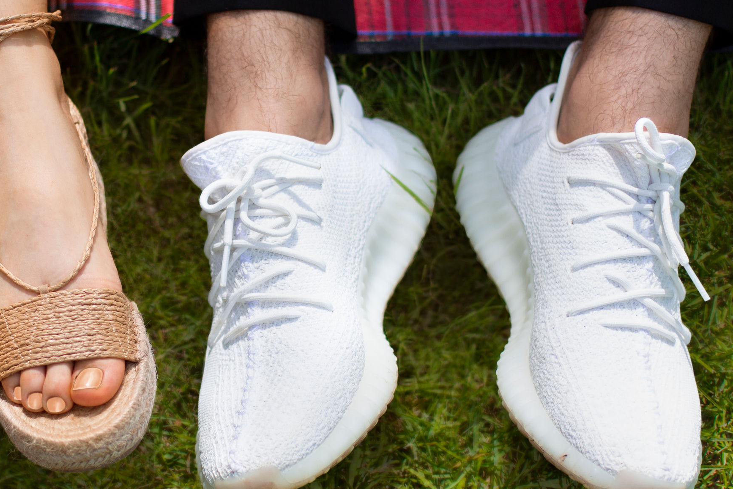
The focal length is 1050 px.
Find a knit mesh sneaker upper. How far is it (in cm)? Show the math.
Position in the image: (284, 287)
Edges: (258, 468), (329, 75)
Apparent size = sqrt((329 - 258)^2 + (468 - 75)^2) = 399 px
True size: about 21.6 cm
Distance = focal length * true size / apparent size = 1050 * 21.6 / 399 = 56.8 cm
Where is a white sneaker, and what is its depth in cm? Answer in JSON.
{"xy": [589, 296], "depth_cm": 57.2}
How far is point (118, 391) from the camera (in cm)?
55.3
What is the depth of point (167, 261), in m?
0.679
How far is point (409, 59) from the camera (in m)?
0.707
